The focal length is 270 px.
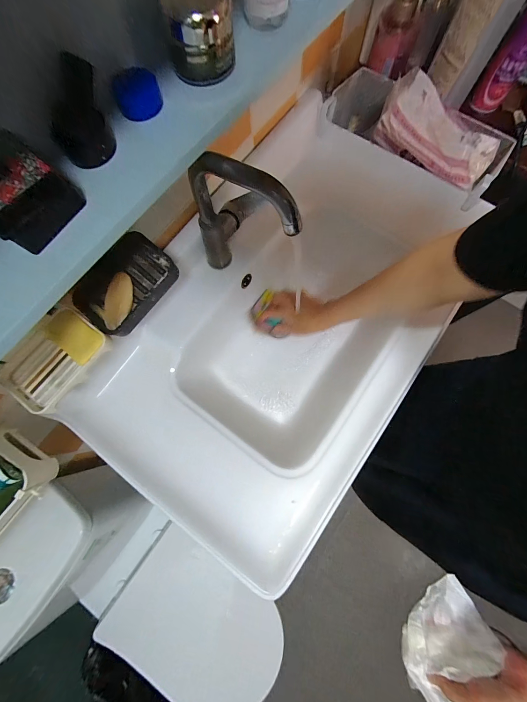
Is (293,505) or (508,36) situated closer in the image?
(293,505)

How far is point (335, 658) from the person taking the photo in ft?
3.604

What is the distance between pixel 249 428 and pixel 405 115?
69.1 cm

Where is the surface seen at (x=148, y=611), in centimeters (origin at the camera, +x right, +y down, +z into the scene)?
(-32.5, 73.6, 77.1)

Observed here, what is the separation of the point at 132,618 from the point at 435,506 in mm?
862

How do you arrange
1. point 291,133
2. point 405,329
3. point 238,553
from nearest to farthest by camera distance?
point 238,553 → point 405,329 → point 291,133

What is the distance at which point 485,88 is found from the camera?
579 millimetres

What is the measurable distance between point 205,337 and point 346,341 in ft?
1.040

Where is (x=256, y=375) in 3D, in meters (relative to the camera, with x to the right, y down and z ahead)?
(-0.017, 0.057, 0.633)

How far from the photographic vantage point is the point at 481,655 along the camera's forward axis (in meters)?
0.356

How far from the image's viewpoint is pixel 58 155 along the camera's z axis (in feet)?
0.849

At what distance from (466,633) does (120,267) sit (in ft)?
2.348

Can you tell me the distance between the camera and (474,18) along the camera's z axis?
1.599 feet

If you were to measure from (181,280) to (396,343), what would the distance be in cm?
42.8

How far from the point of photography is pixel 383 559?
1.112 meters

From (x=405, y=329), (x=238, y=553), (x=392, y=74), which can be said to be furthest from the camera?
(x=392, y=74)

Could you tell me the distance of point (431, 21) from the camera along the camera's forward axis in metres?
0.572

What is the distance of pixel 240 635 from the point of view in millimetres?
771

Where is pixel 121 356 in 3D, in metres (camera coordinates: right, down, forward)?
(-0.265, 0.010, 0.511)

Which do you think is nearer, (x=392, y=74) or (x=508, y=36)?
(x=508, y=36)

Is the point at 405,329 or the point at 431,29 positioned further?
the point at 431,29

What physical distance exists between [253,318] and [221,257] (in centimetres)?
17.4

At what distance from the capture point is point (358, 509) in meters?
1.178
